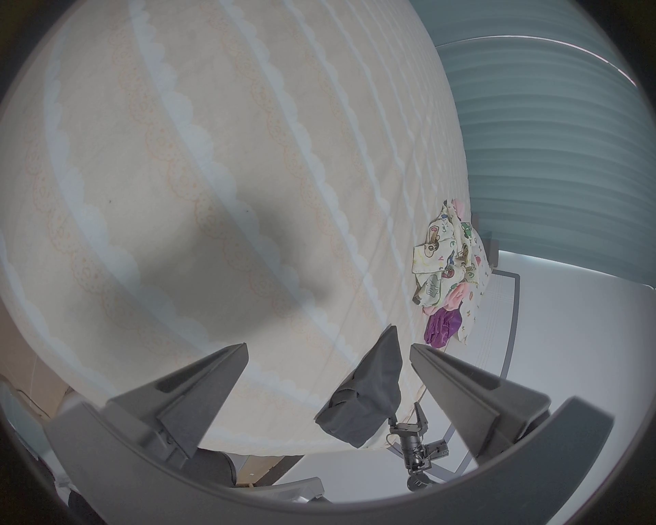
How far into the scene is the surface at <443, 122>, counting from the camera in centimeters? Round it. Digits only.

40

The surface at <297, 309> is less than 20 cm from camera, true?

Yep.

Depth reading at the surface at <299, 230> in centimeters? Round it. Digits only.

14

Depth estimate for the surface at <466, 211>, please. Measure in centimeters. Round it. Digits only.

82

